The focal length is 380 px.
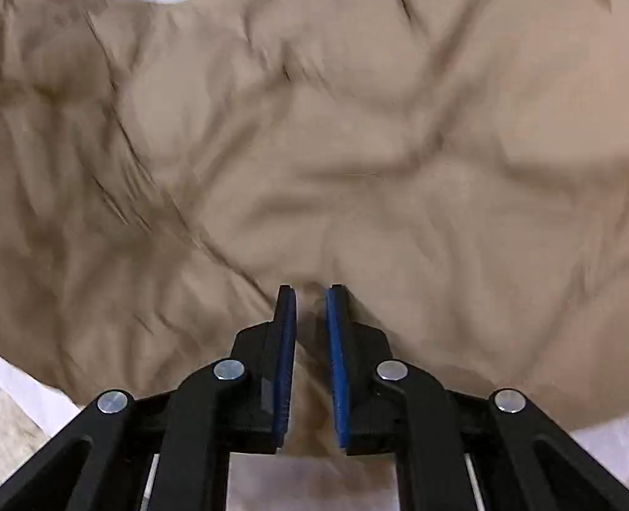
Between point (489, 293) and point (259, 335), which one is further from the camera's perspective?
point (489, 293)

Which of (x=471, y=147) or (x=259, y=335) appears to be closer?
(x=259, y=335)

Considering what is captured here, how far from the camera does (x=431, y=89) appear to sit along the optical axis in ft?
0.461

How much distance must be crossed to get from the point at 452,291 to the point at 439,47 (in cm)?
10.3

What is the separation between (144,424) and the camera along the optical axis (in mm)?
68

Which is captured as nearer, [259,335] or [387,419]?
[387,419]

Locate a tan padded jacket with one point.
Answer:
[373, 142]

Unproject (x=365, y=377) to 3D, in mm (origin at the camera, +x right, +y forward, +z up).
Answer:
(11, 82, -27)

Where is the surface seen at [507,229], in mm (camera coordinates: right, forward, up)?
(69, 124, 7)

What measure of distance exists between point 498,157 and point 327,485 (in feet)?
0.481

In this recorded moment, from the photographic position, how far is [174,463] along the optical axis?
5.3 centimetres

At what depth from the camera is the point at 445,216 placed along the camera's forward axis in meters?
0.133

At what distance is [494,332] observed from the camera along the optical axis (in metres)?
0.116

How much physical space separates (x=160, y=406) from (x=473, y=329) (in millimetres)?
97

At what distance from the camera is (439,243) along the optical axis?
13.1 centimetres

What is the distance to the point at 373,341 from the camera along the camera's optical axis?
94 millimetres

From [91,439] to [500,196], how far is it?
0.142m

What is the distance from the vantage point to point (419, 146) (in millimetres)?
140
